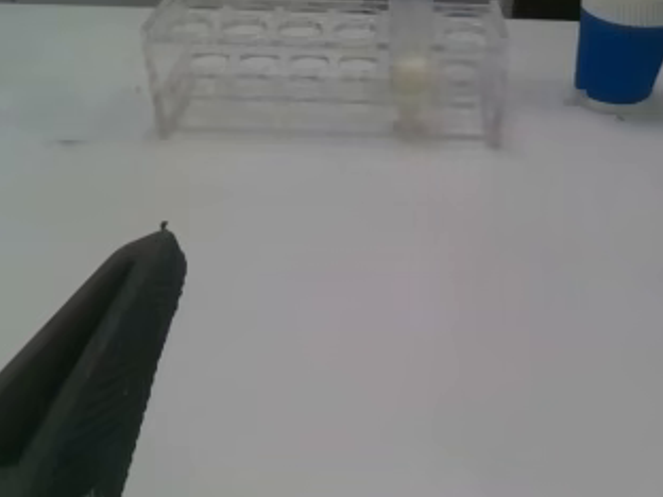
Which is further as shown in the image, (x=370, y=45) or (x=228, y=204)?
(x=370, y=45)

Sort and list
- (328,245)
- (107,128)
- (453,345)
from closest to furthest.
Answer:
(453,345), (328,245), (107,128)

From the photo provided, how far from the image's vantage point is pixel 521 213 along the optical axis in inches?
16.25

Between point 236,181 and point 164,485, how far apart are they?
0.721 feet

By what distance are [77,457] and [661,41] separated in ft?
1.668

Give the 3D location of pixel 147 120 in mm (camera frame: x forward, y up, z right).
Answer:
(517, 92, -131)

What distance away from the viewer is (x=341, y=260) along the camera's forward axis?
15.07 inches

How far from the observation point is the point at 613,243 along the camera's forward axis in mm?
387

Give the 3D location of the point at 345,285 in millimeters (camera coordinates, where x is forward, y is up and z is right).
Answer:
(366, -20, 8)

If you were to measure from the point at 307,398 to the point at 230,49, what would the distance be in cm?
28.3

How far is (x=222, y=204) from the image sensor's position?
42.9 cm

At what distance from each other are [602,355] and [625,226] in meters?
0.112

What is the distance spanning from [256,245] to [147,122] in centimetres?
17.3

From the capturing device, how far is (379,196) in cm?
43.1

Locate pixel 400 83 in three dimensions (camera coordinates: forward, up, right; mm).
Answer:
(471, 111, 47)

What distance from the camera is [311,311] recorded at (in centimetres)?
35.2

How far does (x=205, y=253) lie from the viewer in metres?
0.392

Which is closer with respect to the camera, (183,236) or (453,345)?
(453,345)

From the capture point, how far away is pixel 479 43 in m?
0.483

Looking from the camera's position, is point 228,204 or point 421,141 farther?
point 421,141

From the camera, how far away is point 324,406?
11.96 inches

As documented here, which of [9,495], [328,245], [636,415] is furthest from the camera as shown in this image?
[328,245]

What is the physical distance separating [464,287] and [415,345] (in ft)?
0.165
